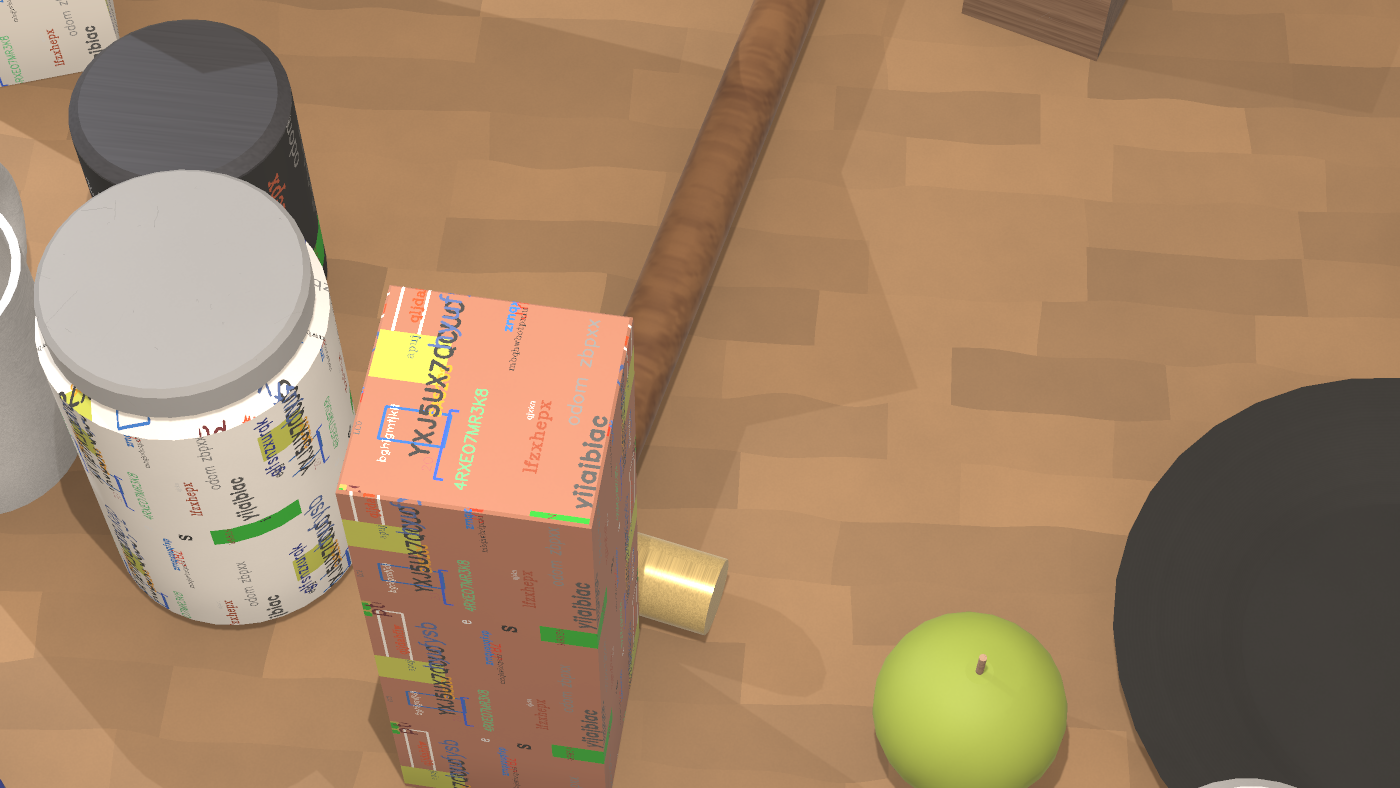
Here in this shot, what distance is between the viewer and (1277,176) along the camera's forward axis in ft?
3.06

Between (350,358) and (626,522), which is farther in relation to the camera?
(350,358)

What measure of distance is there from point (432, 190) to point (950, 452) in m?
0.22

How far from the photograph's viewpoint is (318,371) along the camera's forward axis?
73.8cm

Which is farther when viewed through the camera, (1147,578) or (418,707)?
(1147,578)

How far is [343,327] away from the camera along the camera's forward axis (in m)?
0.89

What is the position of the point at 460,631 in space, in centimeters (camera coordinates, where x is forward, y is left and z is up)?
(69.0, 6.8, -6.7)

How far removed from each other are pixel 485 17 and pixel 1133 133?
0.26m

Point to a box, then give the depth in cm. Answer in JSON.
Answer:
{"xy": [497, 537], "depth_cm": 63.7}

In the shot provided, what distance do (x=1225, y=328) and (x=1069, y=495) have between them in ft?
0.31

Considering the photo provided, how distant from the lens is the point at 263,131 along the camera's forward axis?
2.631 ft

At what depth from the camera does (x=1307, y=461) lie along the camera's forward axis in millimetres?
857

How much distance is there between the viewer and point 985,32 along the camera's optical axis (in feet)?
3.18

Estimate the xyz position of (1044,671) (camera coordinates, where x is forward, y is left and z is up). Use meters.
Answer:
(0.770, -0.109, -0.088)

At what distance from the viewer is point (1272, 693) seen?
0.82 m

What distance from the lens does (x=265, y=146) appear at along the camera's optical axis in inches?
31.57

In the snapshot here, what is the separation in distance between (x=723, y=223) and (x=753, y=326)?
0.04 metres

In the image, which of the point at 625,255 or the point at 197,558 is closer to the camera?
the point at 197,558
